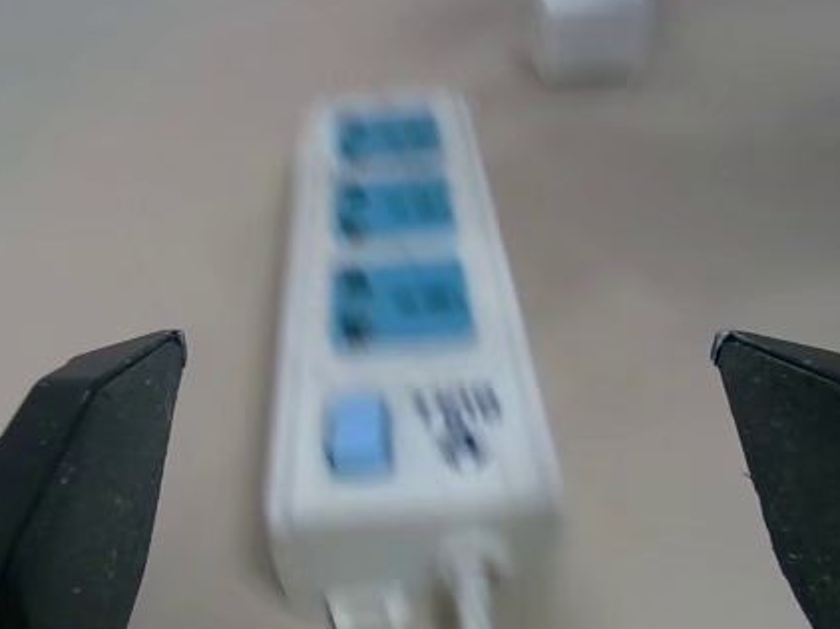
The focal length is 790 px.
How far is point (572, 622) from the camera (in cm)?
16.7
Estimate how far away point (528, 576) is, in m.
0.176
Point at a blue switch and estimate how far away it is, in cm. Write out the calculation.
Pixel: (357, 440)
Edge pixels: (327, 435), (389, 435)
Size in the image = 389 − 327 = 62 px
Real size ≈ 1.2 cm
Depth = focal length × real size ÷ size in the image = 790 × 1.2 ÷ 62 = 15.3 cm
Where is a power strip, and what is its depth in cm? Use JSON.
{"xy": [415, 462], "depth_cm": 15.2}
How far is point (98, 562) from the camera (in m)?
0.074
